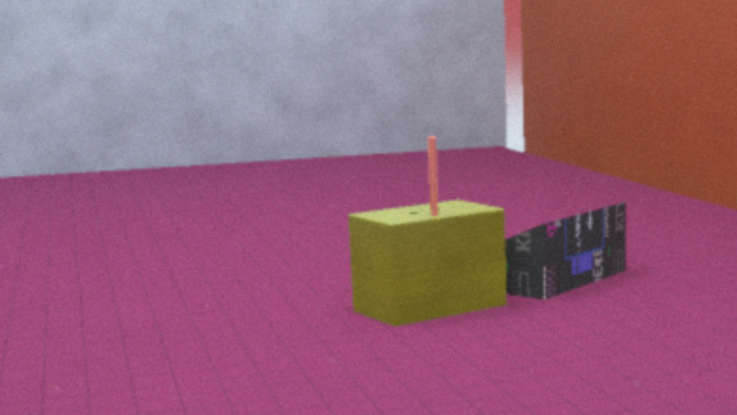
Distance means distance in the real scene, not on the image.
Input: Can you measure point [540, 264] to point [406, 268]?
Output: 5 in.
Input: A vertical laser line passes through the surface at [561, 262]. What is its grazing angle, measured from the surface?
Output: 0 deg.
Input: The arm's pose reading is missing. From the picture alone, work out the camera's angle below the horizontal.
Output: 9 deg.
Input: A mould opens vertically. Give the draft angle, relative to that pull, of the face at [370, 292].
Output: 0 deg.
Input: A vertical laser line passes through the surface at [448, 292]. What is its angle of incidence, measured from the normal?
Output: 90 deg.
